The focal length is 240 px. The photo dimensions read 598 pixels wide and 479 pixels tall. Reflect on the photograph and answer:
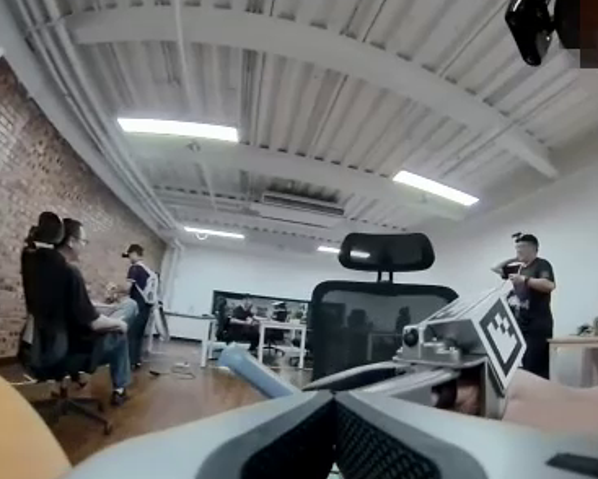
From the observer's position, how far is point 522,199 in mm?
2806

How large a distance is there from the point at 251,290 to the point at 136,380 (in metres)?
2.903

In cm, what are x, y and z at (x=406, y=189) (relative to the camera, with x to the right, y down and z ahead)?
(171.1, -83.0, 375.1)

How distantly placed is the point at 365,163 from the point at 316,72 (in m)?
1.612

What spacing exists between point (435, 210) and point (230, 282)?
413.2 cm

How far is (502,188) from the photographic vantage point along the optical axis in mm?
3104

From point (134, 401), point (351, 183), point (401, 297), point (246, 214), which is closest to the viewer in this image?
point (401, 297)

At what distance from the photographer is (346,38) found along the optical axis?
5.634 feet

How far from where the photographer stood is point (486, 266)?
316.9cm

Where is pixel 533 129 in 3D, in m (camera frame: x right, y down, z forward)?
(2.717, -1.413, 2.091)

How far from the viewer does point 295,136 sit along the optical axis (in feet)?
10.392

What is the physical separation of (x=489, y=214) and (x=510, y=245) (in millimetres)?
677

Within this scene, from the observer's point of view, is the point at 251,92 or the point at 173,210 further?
the point at 173,210

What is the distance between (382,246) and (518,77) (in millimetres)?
2476

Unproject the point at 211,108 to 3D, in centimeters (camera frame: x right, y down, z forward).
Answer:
(-106.6, -157.6, 278.9)

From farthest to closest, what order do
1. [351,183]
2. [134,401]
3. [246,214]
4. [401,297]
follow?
[246,214] > [351,183] > [134,401] > [401,297]

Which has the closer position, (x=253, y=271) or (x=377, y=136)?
(x=377, y=136)

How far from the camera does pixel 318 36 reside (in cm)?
169.0

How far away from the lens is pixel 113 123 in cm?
255.2

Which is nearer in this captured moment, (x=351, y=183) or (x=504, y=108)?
(x=504, y=108)

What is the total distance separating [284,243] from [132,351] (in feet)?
11.196

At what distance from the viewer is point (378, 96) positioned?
92.84 inches

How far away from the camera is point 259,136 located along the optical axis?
3231 mm
